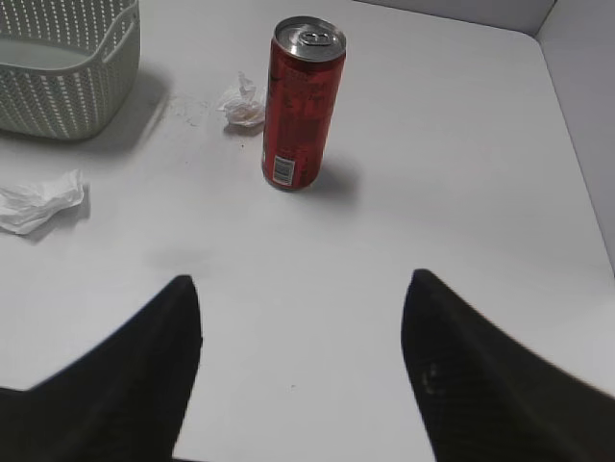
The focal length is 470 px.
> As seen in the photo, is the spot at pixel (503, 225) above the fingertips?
yes
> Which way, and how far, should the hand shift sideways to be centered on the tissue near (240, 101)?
0.055m to the left
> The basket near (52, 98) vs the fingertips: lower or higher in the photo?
higher
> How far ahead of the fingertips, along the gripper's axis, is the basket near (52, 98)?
0.289m
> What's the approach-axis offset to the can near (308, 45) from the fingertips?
0.260m
